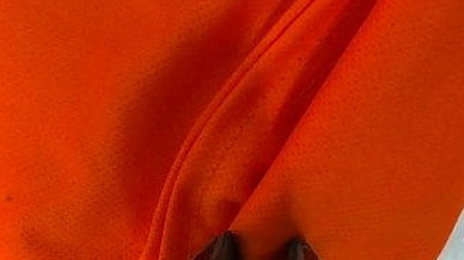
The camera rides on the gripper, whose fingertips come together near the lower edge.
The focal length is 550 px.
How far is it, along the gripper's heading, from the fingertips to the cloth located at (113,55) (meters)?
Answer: About 0.034 meters, forward only.
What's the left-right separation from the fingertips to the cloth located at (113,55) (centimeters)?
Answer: For the cloth located at (113,55): 3.8 centimeters left.
